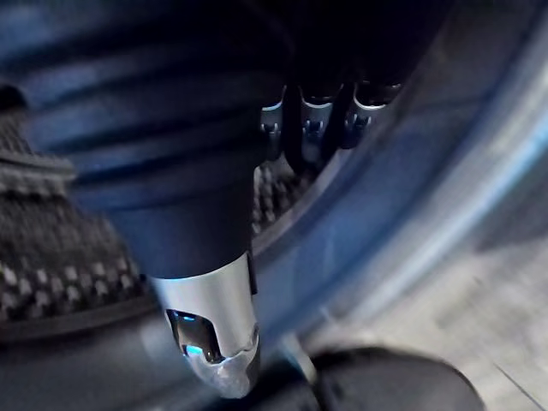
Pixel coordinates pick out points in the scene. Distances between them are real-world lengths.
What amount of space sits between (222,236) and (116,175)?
2.7 centimetres

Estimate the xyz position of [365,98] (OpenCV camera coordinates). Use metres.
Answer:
(0.034, -0.041, 0.092)

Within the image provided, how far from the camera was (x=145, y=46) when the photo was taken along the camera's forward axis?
44 mm

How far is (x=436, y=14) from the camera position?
0.215 feet

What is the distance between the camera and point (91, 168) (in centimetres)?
5.8

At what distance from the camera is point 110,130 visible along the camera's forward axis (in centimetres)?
5.2

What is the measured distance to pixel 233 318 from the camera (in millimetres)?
75

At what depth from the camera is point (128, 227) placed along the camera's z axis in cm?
6.5

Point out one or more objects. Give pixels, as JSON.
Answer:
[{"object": "perforated drum wall", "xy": [52, 265]}]

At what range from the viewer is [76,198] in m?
0.06

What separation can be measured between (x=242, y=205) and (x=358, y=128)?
6.4 cm

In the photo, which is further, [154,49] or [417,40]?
[417,40]

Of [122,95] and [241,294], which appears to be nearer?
[122,95]

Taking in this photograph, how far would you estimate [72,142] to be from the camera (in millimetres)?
54

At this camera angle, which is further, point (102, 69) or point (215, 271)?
point (215, 271)

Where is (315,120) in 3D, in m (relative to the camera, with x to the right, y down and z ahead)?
(0.019, -0.038, 0.103)
